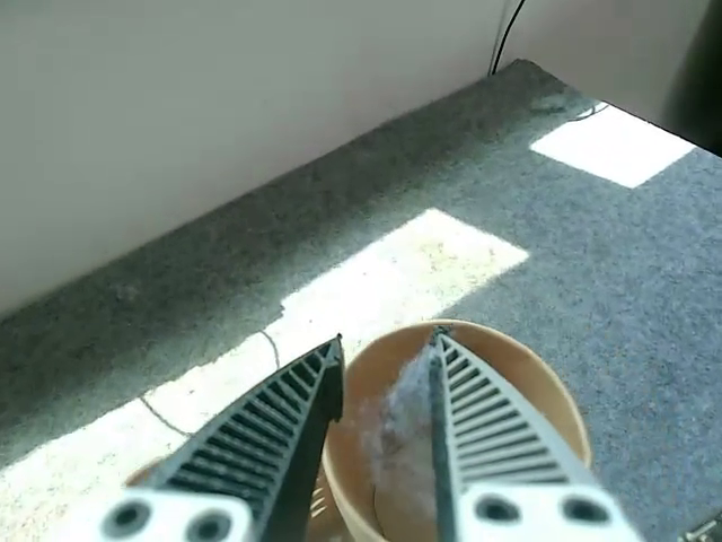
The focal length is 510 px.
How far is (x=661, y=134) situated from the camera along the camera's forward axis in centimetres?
55.5

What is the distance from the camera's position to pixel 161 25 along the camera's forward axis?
1.175 ft

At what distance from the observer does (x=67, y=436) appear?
13.64 inches

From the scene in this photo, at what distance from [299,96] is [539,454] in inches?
17.42

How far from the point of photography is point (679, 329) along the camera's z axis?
392 millimetres

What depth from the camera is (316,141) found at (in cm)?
52.5

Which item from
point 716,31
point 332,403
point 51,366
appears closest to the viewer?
point 332,403

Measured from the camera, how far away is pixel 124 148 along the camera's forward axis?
397mm

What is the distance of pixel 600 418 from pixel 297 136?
36.0cm

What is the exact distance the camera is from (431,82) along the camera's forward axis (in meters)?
0.59

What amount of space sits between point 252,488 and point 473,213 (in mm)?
423

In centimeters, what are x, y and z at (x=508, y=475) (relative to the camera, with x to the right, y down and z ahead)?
(2.4, 3.4, 8.4)

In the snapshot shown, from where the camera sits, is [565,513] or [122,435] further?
[122,435]

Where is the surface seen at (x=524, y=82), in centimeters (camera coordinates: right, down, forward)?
(20.0, -23.0, 62.8)

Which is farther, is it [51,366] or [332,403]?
[51,366]

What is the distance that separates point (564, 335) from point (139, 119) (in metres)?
0.36

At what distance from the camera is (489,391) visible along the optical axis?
0.11 m

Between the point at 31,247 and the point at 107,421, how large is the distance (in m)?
0.15

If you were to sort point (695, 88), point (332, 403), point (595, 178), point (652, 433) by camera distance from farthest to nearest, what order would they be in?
1. point (695, 88)
2. point (595, 178)
3. point (652, 433)
4. point (332, 403)

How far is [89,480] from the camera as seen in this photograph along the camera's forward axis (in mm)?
327

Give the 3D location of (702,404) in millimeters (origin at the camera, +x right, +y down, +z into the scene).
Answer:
(235, 93, 351)

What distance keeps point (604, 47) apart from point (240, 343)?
734 mm

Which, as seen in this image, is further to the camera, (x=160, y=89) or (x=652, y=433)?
(x=160, y=89)
